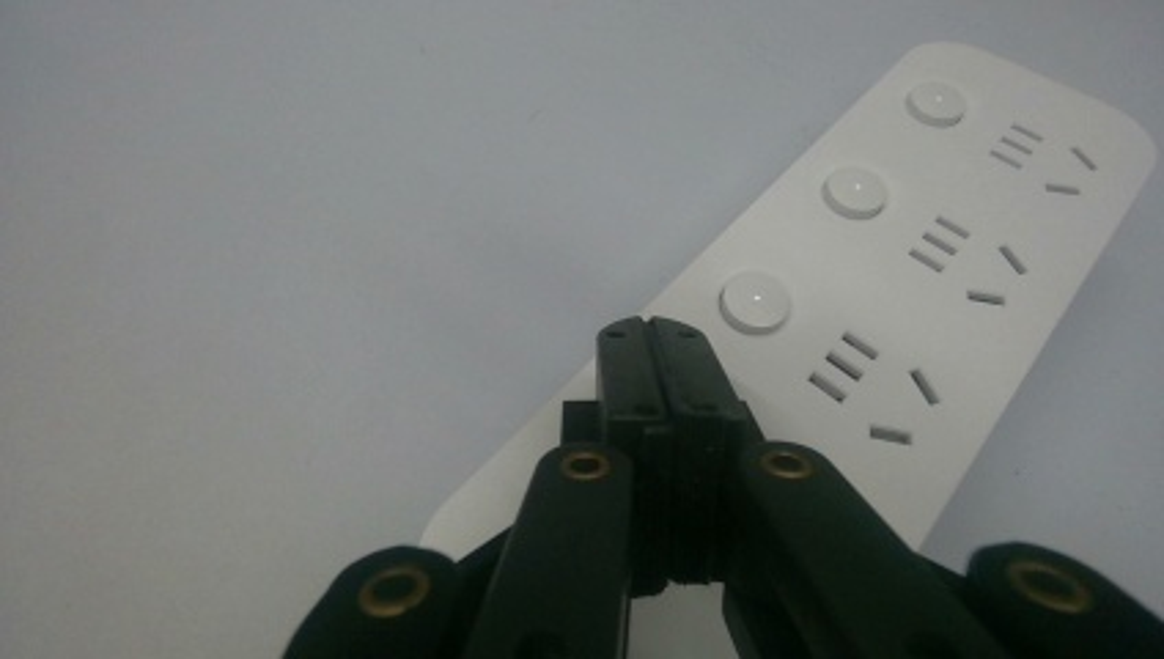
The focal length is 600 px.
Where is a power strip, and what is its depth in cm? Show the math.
Location: (879, 295)
Edge pixels: (798, 162), (1041, 348)
Span in pixels = sqrt((1041 - 798)^2 + (348 - 162)^2) = 306 px
Actual span ≈ 6.9 cm
Depth = focal length * actual span / span in pixels = 600 * 6.9 / 306 = 13.5 cm
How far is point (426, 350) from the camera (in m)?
0.160
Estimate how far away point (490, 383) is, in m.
0.156
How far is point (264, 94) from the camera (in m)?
0.211
